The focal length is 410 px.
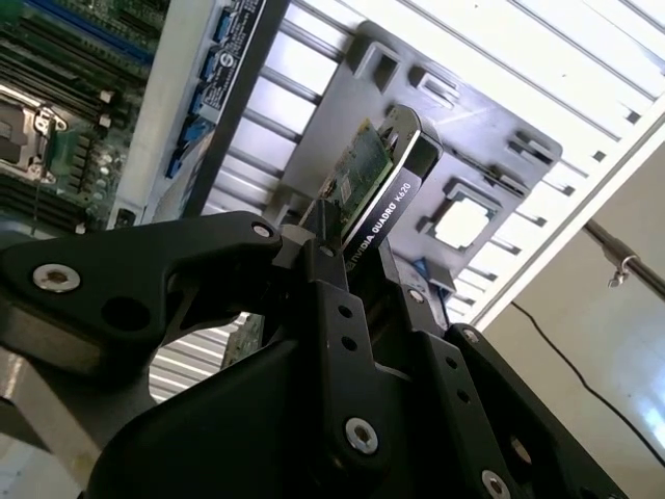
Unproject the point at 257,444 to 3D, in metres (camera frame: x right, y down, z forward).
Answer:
(-0.011, 0.029, 0.062)

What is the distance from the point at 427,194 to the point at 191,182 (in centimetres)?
21.9

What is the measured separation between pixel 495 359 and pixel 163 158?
188 millimetres

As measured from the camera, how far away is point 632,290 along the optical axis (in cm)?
150.7

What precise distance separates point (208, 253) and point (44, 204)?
39.0 cm

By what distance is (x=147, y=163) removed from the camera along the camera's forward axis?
21.3cm

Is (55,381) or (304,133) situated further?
(304,133)

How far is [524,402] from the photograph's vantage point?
9.2 cm

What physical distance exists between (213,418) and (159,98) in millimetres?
177

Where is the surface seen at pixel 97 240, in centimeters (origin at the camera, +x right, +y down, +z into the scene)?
(-4.4, -0.2, 7.6)

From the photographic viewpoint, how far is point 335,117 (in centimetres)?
36.4

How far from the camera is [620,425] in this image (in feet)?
6.281

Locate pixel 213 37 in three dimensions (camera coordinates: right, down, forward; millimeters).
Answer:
(-58, -103, 199)

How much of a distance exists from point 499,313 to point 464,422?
0.446 m

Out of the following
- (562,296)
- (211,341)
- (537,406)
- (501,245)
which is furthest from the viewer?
(562,296)

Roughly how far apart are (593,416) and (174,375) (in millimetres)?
2034

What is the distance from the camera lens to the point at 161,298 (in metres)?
0.072

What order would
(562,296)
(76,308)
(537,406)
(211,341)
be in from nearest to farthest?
(76,308)
(537,406)
(211,341)
(562,296)

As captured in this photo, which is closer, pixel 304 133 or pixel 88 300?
pixel 88 300

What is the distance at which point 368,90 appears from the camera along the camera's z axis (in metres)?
0.351

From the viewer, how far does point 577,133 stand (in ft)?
1.226

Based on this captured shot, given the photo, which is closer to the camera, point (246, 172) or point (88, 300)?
point (88, 300)

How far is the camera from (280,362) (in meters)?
0.078
